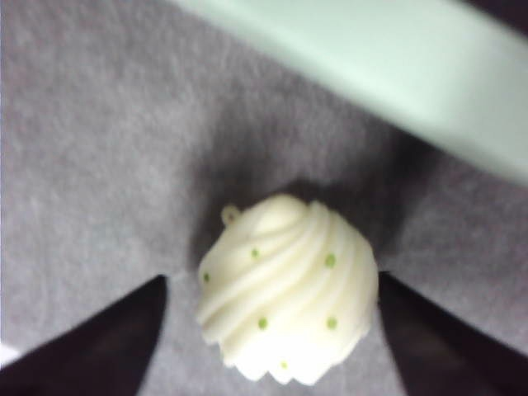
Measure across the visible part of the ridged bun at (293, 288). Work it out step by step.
Actual size: about 5.3 cm
Endpoints: (200, 283), (377, 294)
Apparent size = sqrt((377 - 200)^2 + (294 - 283)^2) = 177 px
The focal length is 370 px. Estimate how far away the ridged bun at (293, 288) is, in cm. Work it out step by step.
Distance from the camera = focal length * actual size / apparent size = 370 * 5.3 / 177 = 11.1 cm
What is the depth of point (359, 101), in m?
0.113
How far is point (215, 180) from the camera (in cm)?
12.3
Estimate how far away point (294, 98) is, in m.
0.114
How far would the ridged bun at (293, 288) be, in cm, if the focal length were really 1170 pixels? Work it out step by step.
Distance from the camera = focal length * actual size / apparent size = 1170 * 5.3 / 177 = 35.0 cm
